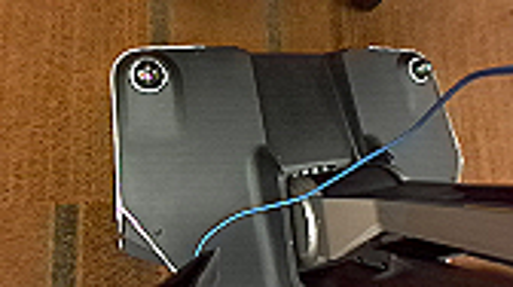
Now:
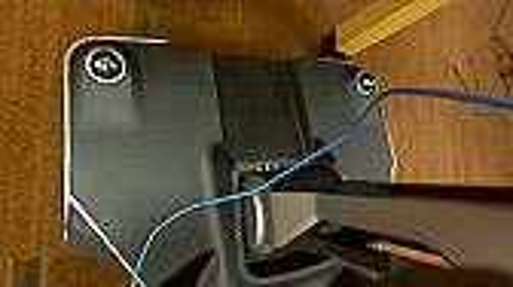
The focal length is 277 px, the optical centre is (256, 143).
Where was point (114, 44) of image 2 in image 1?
[155, 53]
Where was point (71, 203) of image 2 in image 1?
[123, 214]
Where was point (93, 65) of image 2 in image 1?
[136, 76]
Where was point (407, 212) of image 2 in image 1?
[507, 227]
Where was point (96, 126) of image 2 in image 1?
[142, 136]
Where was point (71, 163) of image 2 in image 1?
[121, 175]
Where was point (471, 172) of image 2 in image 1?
out of view
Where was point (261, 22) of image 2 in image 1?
[298, 17]
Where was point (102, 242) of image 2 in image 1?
[153, 252]
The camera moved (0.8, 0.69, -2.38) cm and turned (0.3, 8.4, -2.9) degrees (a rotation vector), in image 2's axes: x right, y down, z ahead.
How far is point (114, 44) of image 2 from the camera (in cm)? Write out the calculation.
Same point in image 1: (155, 53)
Lens distortion: small
Without the rotation = (155, 53) rotated by (-0.3, -8.4, 2.9) degrees = (111, 42)
Disparity in x = 111 - 114 = -3 px, too small to triangulate
Estimated depth ≈ 43.2 cm
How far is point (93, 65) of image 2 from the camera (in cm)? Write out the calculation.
Same point in image 1: (136, 76)
Lens distortion: small
Without the rotation = (136, 76) rotated by (-0.3, -8.4, 2.9) degrees = (88, 65)
Disparity in x = 88 - 93 = -5 px, too small to triangulate
Estimated depth ≈ 40.8 cm
